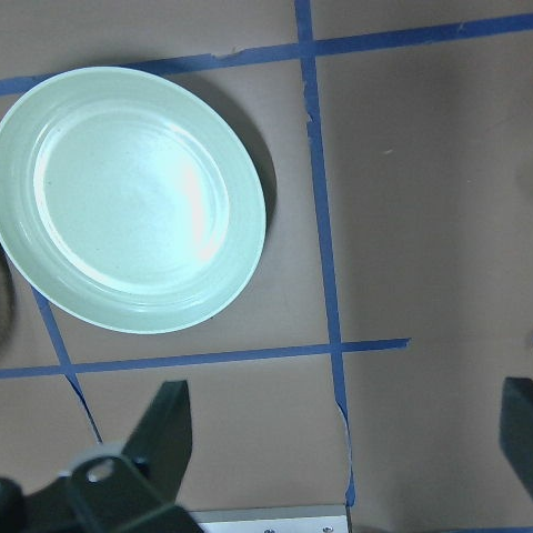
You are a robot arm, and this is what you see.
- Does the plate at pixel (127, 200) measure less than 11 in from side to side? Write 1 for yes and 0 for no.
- 1
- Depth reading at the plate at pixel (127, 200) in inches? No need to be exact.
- Approximately 15 in.
